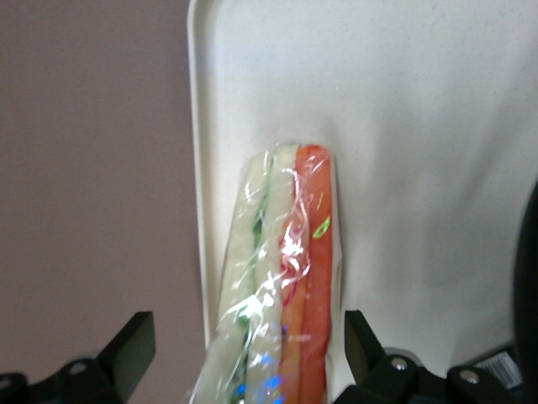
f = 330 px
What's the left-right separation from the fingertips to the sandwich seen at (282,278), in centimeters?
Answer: 1.4 centimeters to the right
